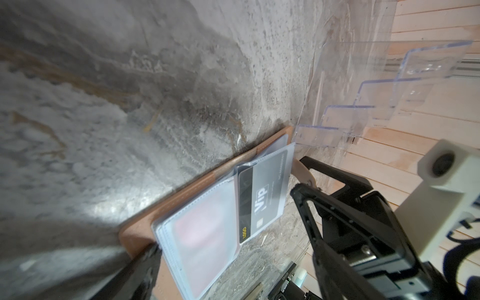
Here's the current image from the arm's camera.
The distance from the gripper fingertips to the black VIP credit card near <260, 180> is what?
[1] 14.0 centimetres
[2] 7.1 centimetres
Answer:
[2] 7.1 centimetres
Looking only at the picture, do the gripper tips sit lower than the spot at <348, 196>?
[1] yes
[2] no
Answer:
[1] yes
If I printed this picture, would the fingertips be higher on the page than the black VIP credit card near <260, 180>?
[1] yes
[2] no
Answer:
[2] no
